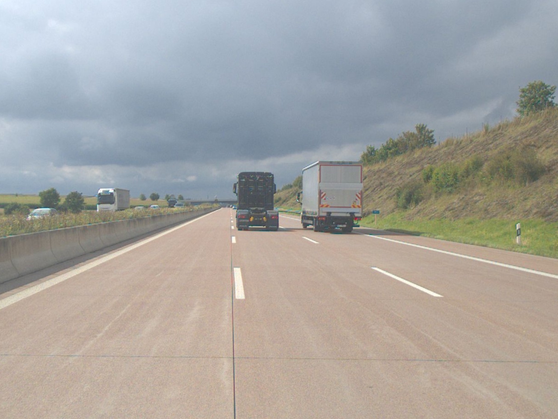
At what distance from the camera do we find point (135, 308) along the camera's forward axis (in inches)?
428

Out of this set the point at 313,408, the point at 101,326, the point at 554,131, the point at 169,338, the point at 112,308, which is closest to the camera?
the point at 313,408

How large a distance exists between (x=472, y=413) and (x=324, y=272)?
446 inches

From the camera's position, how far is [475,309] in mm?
11343

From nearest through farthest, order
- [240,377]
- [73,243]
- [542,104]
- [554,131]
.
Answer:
1. [240,377]
2. [73,243]
3. [554,131]
4. [542,104]

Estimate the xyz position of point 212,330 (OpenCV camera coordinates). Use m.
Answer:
(-0.82, 1.41, 9.00)

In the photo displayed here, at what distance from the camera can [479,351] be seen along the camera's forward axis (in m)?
8.01

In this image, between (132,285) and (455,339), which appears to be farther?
(132,285)

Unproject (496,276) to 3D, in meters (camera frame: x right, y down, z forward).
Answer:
(4.82, 1.42, 16.81)

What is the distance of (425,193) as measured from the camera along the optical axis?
6577 cm

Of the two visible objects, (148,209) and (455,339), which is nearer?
(455,339)

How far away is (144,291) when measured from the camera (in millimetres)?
12921

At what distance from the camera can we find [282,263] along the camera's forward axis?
19.5 m

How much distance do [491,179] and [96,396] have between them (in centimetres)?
5057

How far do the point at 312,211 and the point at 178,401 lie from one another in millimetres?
39755

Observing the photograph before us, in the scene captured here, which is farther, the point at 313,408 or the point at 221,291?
the point at 221,291

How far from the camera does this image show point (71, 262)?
19.1 meters

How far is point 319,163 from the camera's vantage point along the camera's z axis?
1630 inches

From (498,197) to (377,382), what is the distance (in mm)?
43641

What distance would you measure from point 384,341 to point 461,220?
42.0m

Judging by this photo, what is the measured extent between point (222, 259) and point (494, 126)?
61823 mm

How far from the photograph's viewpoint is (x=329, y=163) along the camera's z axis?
4139cm

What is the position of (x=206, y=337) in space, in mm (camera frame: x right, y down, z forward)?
(-842, 1417, 8544)
